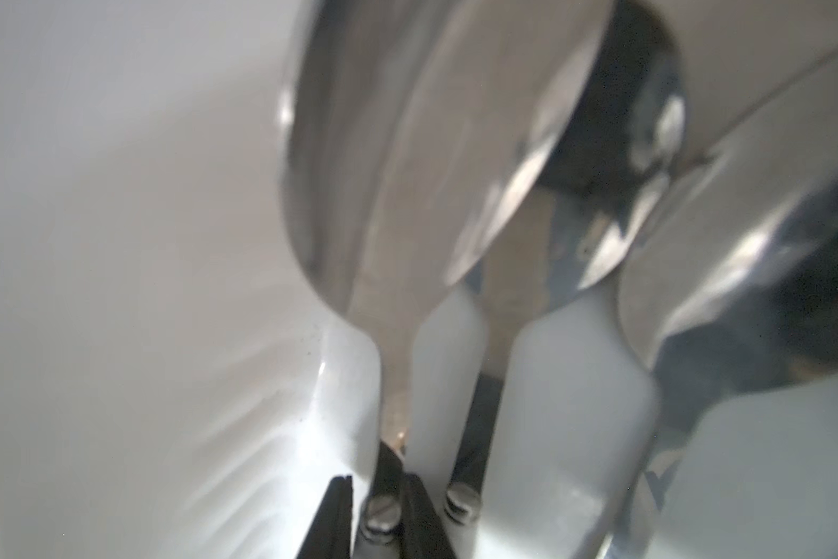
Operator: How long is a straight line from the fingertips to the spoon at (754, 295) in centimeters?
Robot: Approx. 8.7 cm.
